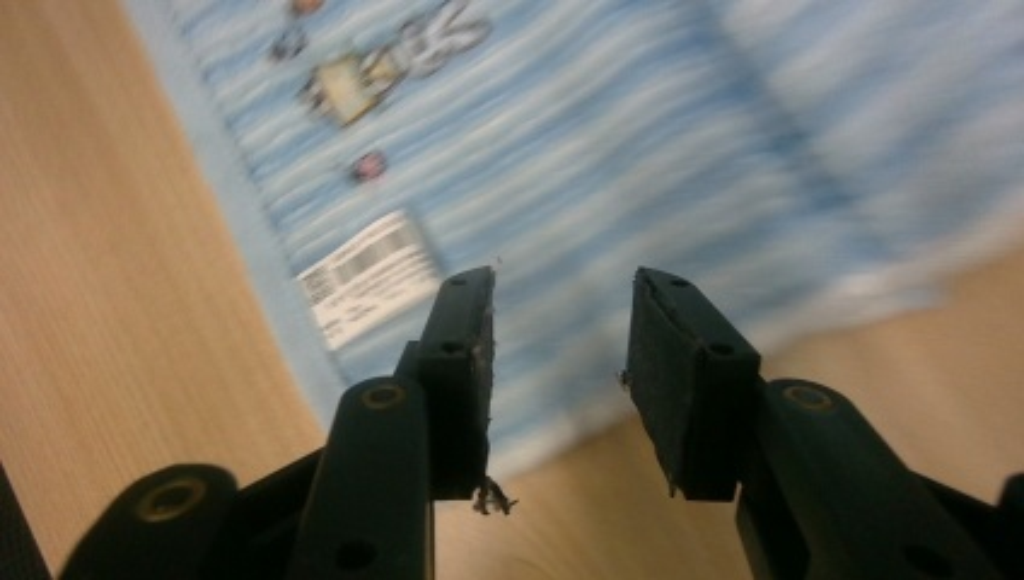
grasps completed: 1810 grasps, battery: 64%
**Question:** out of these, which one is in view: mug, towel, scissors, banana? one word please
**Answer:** towel

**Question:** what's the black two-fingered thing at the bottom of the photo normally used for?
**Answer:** It's normally used for gripping and picking things up.

**Question:** How wide is the white label at x=363, y=283, so I know how far to open the claw? Use m. Use a full sentence.
**Answer:** The span of the white label at x=363, y=283 from edge to edge is 0.028 m.

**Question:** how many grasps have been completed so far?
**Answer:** 1810 grasps have been completed so far.

**Question:** Give an estimate of the overall length of the white label at x=363, y=283. Use m. Use a full sentence.
**Answer:** In real life, the white label at x=363, y=283 is about 0.040 m long.

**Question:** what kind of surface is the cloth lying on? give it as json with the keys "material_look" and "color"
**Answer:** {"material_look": "wood grain", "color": "light brown"}

